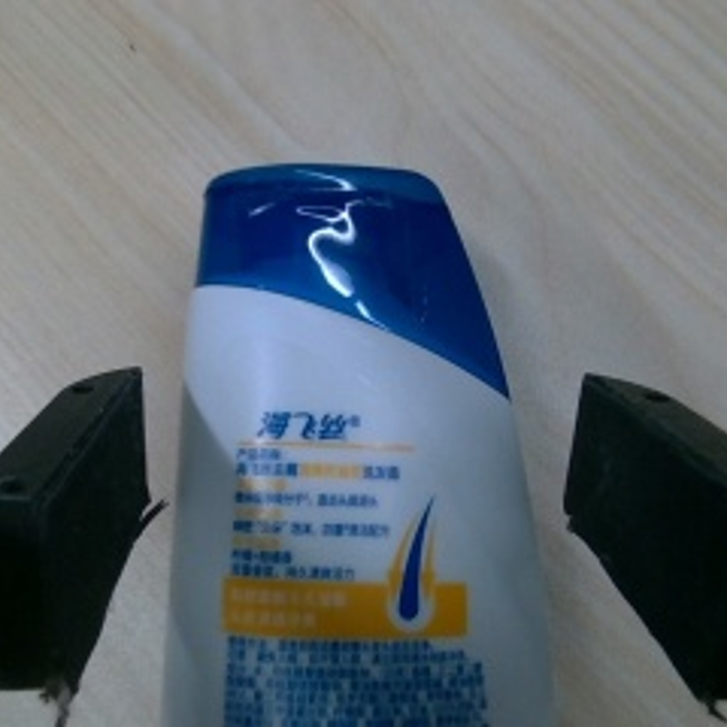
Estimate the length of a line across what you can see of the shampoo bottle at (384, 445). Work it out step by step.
True size ≈ 5.3 cm
Edges: (180, 445), (519, 445)
Size in the image = 519 - 180 = 339 px
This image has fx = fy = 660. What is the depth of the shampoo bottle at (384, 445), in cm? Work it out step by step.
Distance = focal length × true size / size in the image = 660 × 5.3 / 339 = 10.3 cm
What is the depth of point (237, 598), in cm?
9.2
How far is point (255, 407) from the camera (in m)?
0.098
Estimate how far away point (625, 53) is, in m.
0.145
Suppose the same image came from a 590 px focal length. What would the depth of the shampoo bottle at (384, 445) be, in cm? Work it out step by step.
Distance = focal length × true size / size in the image = 590 × 5.3 / 339 = 9.2 cm
